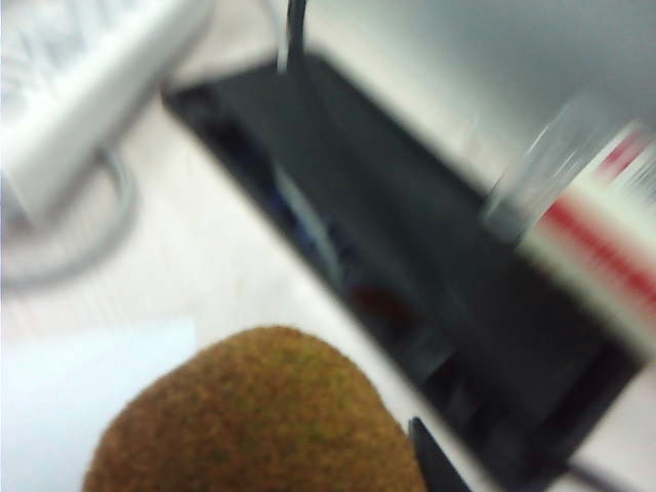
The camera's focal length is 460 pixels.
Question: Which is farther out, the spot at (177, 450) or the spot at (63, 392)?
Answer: The spot at (63, 392).

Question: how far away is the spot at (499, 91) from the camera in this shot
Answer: About 0.283 m.

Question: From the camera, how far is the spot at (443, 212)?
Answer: About 0.228 m.

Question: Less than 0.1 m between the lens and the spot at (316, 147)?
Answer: Nope.

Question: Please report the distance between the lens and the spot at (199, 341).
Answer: About 0.184 m.

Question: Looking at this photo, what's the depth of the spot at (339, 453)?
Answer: About 0.068 m.

